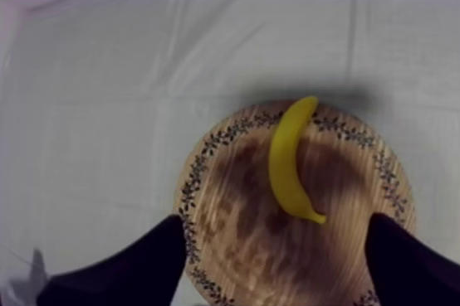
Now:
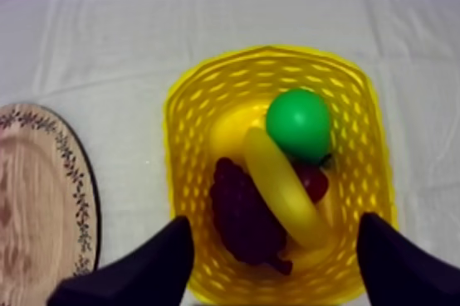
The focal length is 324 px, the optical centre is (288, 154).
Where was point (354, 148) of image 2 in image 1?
out of view
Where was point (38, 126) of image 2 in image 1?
[347, 137]
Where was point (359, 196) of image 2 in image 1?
out of view
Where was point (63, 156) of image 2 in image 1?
[382, 177]
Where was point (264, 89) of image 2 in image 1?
out of view
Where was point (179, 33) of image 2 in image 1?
out of view
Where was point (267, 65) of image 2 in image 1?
out of view
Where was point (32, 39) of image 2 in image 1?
[319, 26]
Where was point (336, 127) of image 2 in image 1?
out of view
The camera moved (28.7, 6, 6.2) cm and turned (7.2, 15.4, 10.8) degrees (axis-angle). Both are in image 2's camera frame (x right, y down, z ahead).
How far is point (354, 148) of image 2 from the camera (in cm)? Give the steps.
Same point in image 1: out of view, so can't triangulate
Depth ~ 31.5 cm
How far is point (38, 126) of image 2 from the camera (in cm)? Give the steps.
Same point in image 1: (347, 137)
Lens distortion: too large to triangulate
Depth ~ 32.1 cm
